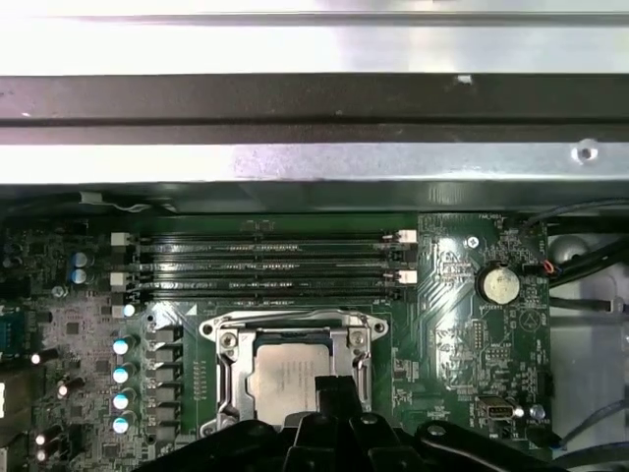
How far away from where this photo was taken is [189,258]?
0.699 ft

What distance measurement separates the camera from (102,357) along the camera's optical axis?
21.2 cm

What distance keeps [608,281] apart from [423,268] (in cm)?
11.9

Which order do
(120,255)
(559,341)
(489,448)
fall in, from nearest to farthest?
(489,448) < (120,255) < (559,341)

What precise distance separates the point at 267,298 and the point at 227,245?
0.119ft

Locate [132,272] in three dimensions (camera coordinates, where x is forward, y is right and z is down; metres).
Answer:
(0.204, -0.095, 0.017)

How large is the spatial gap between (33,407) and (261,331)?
13.2 cm

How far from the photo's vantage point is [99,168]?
0.066 m

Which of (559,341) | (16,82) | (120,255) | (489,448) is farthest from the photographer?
(559,341)

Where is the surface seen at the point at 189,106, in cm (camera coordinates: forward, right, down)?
(6.5, -2.1, -2.2)

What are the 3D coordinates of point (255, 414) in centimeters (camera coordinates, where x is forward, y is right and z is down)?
(20.6, -3.1, 9.2)

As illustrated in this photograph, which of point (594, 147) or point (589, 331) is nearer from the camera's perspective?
point (594, 147)

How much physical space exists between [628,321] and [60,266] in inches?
12.96

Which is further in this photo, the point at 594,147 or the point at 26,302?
the point at 26,302

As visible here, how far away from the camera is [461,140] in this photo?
6.7cm

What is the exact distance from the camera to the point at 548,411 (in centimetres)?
21.3

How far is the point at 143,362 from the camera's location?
0.697ft

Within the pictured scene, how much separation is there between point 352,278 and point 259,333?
58 mm

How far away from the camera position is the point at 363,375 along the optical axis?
207 millimetres

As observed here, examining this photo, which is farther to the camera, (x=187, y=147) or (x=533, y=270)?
(x=533, y=270)

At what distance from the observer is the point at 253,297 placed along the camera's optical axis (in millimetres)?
213

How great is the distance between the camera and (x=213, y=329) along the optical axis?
0.212m

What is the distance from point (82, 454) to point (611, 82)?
0.270m
